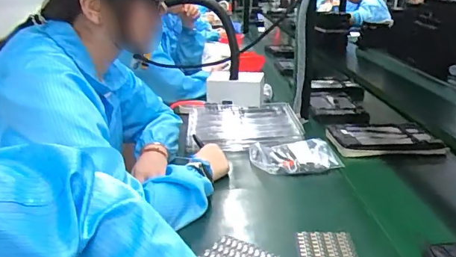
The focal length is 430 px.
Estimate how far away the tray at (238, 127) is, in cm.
109.1
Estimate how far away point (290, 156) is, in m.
0.904
